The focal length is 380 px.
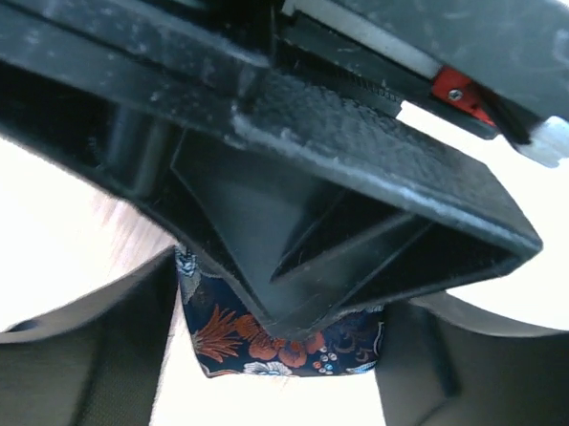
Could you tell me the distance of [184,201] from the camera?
0.068 metres

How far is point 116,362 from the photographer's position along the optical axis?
0.258 feet

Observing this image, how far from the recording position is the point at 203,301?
4.24 inches

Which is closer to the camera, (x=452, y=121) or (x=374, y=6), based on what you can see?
(x=374, y=6)

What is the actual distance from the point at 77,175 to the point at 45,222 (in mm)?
132

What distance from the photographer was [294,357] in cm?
12.4

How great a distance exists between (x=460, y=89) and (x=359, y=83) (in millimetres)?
18

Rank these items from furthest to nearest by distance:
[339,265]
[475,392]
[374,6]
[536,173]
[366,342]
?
[536,173], [366,342], [339,265], [475,392], [374,6]

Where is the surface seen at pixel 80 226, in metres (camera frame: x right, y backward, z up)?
(-0.087, -0.158, -0.006)

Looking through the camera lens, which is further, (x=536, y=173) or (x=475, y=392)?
(x=536, y=173)

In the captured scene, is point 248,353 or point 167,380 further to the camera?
point 167,380

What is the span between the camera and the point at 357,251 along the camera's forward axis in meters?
0.084

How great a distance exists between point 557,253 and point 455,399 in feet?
0.409

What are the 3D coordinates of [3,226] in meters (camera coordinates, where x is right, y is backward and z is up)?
(-0.121, -0.158, -0.006)

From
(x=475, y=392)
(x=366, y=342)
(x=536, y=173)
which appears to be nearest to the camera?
(x=475, y=392)

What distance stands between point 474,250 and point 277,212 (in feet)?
0.121

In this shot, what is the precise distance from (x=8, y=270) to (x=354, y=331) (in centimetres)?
14.9

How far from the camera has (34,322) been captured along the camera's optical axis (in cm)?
7.5

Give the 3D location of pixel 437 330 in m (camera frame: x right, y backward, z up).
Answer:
(0.030, -0.073, -0.023)

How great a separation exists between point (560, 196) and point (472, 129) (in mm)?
116

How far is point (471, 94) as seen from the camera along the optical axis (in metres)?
0.064

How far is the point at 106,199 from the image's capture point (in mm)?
157

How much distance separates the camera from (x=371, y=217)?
6.3cm
